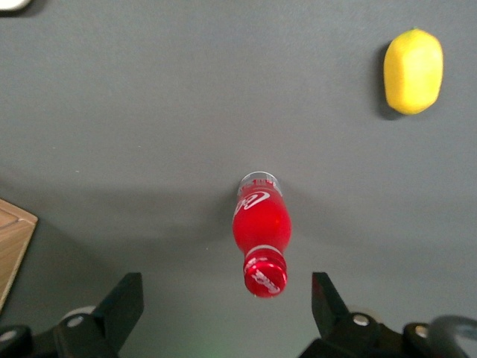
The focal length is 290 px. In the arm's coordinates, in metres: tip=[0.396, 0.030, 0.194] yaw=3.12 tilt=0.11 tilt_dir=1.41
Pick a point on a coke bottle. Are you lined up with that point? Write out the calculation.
Coke bottle: at (258, 224)
Spot straight below the gripper: (231, 221)
Error right in the picture: about 0.021 m
Error up in the picture: about 0.004 m
Picture right, in the arm's axes = (cos(yaw), sin(yaw)) = (cos(3.12), sin(3.12)) = (-1.000, 0.022)
Picture up, in the arm's axes = (-sin(yaw), cos(yaw)) = (-0.022, -1.000)
Move = error right * picture right + error up * picture up = 0.021 * (-1.000, 0.022) + 0.004 * (-0.022, -1.000) = (-0.021, -0.004) m
Goal = tip + move = (0.396, 0.030) + (-0.021, -0.004) = (0.375, 0.026) m
Distance to move = sqrt((-0.021)^2 + (-0.004)^2) = 0.021 m
Lined up (within 0.02 m)? 0.021 >= 0.02, so no
